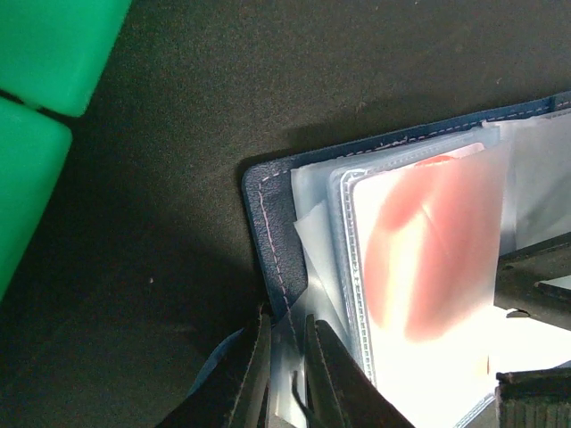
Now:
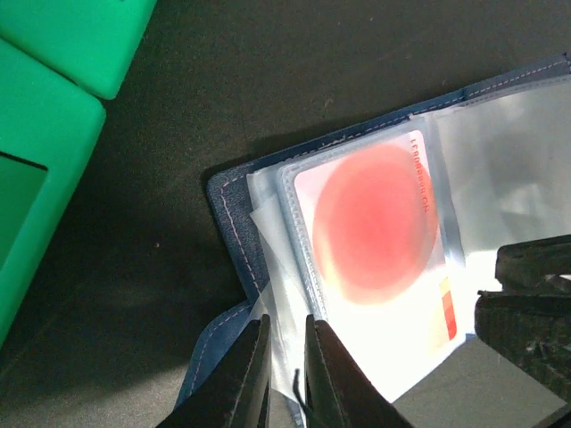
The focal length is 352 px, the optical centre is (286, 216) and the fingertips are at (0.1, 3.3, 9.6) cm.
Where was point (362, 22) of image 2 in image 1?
[408, 6]
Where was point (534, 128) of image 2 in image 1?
out of view
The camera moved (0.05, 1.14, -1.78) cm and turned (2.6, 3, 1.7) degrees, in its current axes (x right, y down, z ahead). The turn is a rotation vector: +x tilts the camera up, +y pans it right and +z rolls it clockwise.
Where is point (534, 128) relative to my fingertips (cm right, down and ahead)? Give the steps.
In image 1: out of view, so can't triangulate
Depth by eye ≈ 14.4 cm
Right of the camera ≈ 10.3 cm
Down from the camera ≈ -3.7 cm
Offset = (right, down, depth) − fingertips = (10.3, -3.7, 14.4) − (0.1, 3.3, 9.6) = (10.2, -7.0, 4.8) cm
Would closing now pinch that exact spot? no
